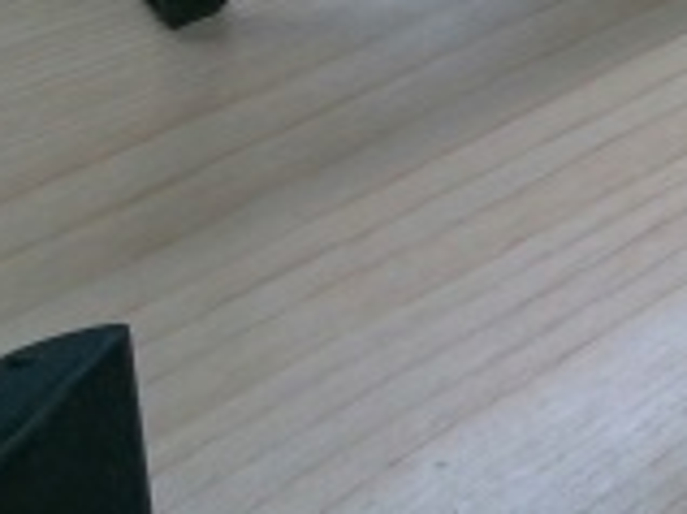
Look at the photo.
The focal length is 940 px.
Would the point at (326, 114) be farther from the viewpoint than the point at (607, 412)? (yes/no)
yes
For the log: distance between the point at (110, 269) and the point at (287, 92)? I need it in cm.
5.3
Tell me the distance from the viewpoint to the point at (110, 209). I need it in cm.
18.3
Does the point at (347, 321) lie beyond 30 cm of the camera? (yes/no)
no
From this vantage point, how far off is the point at (287, 92)? I need it in cm.
19.9
